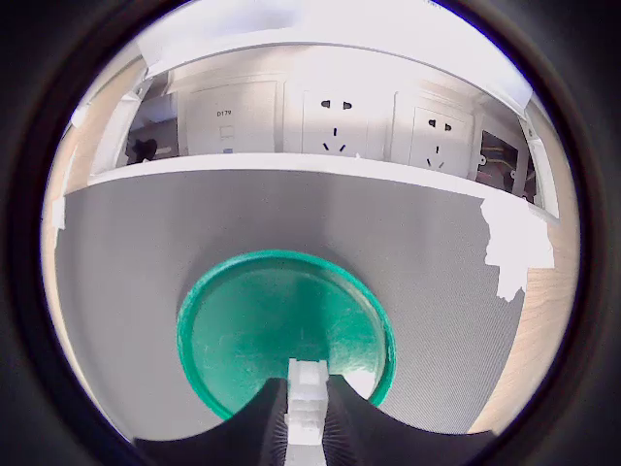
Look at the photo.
Would you say the green lid at [253, 330] is behind the surface at [155, 97], depth-wise, from the camera's view? (yes/no) Answer: No.
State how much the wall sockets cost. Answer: Can't tell from the photo.
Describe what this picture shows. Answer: A wide-angle view from a gripper shows a round green dish-like object on a grey surface, with a white panel of power sockets behind it.
Give the depth of the surface at [173, 281] relative to the camera. Tell me briefly. Answer: The camera is 9.5 cm from the surface at [173, 281].
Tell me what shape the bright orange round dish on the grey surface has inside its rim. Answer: It's round, but green, not orange.
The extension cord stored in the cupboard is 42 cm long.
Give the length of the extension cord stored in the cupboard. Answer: 42 cm
Is the surface at [171, 385] in excess of 5 cm from the lens? (yes/no) Answer: Yes.
